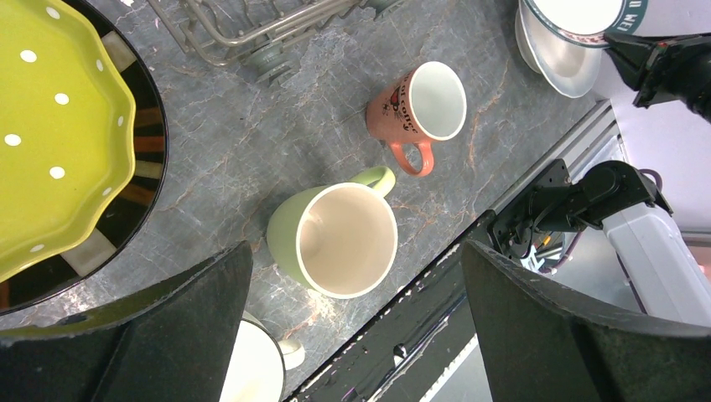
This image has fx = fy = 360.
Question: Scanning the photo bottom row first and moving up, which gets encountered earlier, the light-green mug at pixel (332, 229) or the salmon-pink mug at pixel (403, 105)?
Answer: The light-green mug

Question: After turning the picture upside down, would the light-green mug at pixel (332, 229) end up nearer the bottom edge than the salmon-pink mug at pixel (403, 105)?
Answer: No

